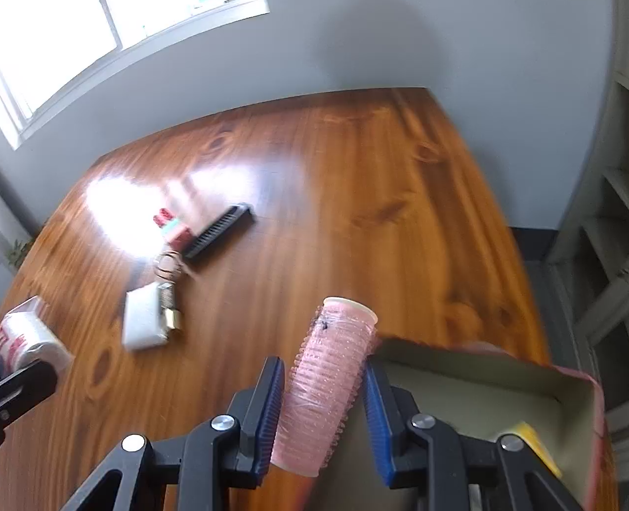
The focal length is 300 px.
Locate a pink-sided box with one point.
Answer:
(594, 424)

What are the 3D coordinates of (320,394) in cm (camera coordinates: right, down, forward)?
(0.2, 4.9, 10.0)

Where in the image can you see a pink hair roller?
(330, 385)

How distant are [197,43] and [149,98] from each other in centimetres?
23.8

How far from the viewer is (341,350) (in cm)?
10.6

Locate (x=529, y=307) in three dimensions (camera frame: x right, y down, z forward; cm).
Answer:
(20.1, 4.3, 23.1)

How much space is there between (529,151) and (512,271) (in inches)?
28.78

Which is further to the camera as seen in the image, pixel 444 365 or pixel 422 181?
pixel 422 181

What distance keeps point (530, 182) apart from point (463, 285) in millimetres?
837

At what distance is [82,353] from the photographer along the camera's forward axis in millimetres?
289

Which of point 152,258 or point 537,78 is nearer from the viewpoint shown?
point 152,258

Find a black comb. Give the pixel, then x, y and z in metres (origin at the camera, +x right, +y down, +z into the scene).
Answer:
[219,229], at (-0.113, -0.032, 0.348)

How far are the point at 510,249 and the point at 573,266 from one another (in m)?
1.12

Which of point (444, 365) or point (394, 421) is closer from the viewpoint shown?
point (394, 421)

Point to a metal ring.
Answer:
(169, 264)

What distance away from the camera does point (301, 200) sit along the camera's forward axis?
37.9cm

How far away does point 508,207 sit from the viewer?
90.2 cm

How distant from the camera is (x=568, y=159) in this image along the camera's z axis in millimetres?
688

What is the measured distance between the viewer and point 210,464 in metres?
0.06

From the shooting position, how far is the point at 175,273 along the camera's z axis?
336 mm

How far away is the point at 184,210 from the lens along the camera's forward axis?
421mm
